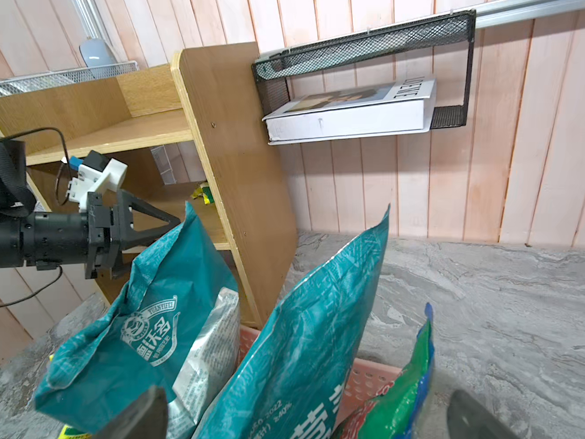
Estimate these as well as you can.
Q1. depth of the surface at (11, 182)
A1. 12.3 in

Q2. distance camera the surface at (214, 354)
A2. 11.1 in

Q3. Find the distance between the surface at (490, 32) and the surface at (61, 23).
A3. 35.1 in

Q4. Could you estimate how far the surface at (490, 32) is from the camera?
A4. 18.4 in

